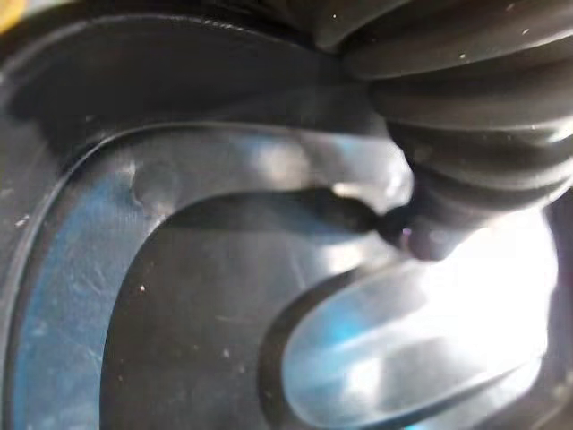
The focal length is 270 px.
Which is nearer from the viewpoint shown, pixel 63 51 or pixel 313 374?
pixel 63 51

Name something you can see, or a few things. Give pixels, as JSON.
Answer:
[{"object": "held housing", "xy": [178, 339]}]

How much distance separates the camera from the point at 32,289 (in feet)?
0.21

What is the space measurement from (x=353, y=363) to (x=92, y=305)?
0.11 m

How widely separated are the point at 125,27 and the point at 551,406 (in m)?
0.23

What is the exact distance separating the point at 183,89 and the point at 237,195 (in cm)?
3.6

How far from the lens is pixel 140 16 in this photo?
0.234 ft

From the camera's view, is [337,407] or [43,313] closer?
[43,313]

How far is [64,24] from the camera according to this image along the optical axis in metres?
0.06

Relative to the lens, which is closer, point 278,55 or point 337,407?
point 278,55

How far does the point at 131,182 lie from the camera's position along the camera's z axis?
0.246ft

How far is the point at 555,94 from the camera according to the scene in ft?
0.15

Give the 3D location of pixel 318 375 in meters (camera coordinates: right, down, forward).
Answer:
(0.010, 0.066, 0.117)

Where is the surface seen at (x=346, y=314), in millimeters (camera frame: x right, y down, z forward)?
(24, 42, 125)

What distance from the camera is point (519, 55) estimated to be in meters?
0.04

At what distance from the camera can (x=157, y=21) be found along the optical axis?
0.07 metres

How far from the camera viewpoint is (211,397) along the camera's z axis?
0.10 m

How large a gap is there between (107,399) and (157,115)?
89 millimetres
